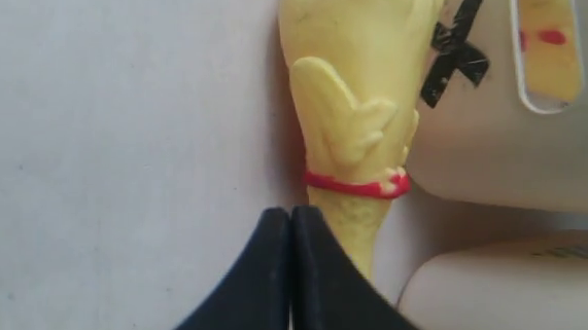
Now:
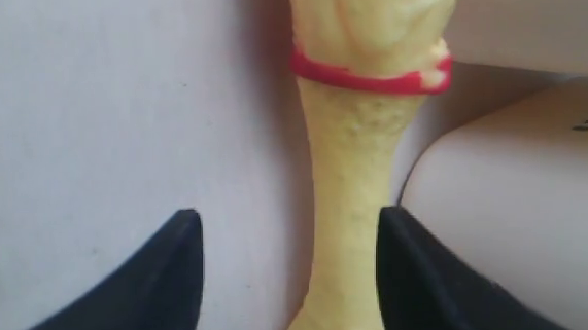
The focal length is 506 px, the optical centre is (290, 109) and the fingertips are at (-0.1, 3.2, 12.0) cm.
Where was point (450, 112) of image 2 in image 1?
[439, 241]
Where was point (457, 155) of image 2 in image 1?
[444, 271]
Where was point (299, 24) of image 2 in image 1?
[306, 151]
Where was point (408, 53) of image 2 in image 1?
[369, 170]
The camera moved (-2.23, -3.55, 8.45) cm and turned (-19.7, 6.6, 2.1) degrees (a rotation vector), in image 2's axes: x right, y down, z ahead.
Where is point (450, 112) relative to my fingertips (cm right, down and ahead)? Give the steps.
Same point in image 1: (439, 241)
Lens distortion: small
Corrected for the turn = (439, 241) rotated by (19.7, -6.6, -2.1) degrees = (375, 59)
Shift in x = 375 − 450 = -75 px
Pixels from centre = 375 − 290 = 85 px
Depth = (focal length × move right − pixels from centre × move ahead) / shift = (506 × (-2.23) − 85 × 8.45) / (-75) = (-1128.38 − 718.25) / (-75) = -1846.63 / (-75) = 24.6 cm
Right of the camera = (x − centre x) × depth / focal length = (450 − 290) × 24.6 / 506 = 7.8 cm
Down from the camera = (y − centre y) × depth / focal length = (112 − 109) × 24.6 / 506 = 0.1 cm
From the fingertips = (right, down, depth) − fingertips = (7.8, 0.1, 24.6) − (-0.1, 3.2, 12.0) = (7.9, -3.1, 12.6) cm
Between the fingers? no
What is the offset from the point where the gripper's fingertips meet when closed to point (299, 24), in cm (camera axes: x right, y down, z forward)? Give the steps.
Same point in image 1: (306, 151)
Lens distortion: small
Corrected for the turn = (306, 151) rotated by (19.7, -6.6, -2.1) degrees = (245, -26)
Shift in x = 245 − 299 = -54 px
Pixels from centre = 245 − 290 = -45 px
Depth = (focal length × move right − pixels from centre × move ahead) / shift = (506 × (-2.23) − (-45) × 8.45) / (-54) = (-1128.38 − (-380.25)) / (-54) = -748.13 / (-54) = 13.9 cm
Right of the camera = (x − centre x) × depth / focal length = (299 − 290) × 13.9 / 506 = 0.2 cm
Down from the camera = (y − centre y) × depth / focal length = (24 − 109) × 13.9 / 506 = -2.3 cm
From the fingertips = (right, down, depth) − fingertips = (0.2, -2.3, 13.9) − (-0.1, 3.2, 12.0) = (0.3, -5.5, 1.9) cm
Between the fingers? no
